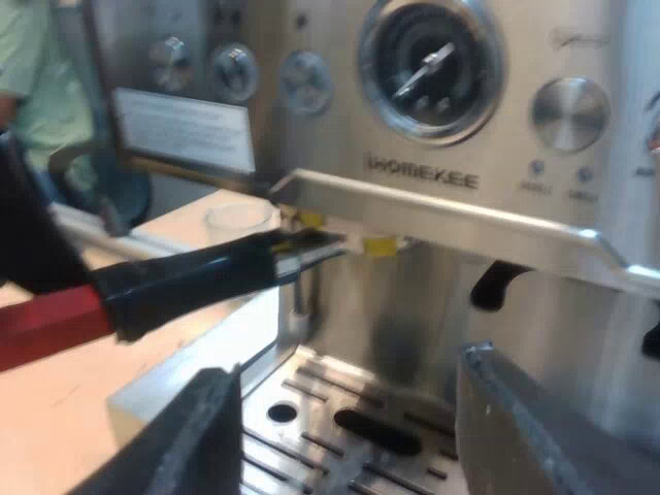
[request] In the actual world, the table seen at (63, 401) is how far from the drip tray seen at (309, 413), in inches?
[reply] 8.5 inches
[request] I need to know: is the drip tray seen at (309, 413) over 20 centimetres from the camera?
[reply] yes
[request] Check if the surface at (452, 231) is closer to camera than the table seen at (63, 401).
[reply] yes
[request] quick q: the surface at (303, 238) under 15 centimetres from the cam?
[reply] no
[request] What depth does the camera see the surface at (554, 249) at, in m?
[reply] 0.188 metres
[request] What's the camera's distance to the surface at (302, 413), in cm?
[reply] 38.5 centimetres
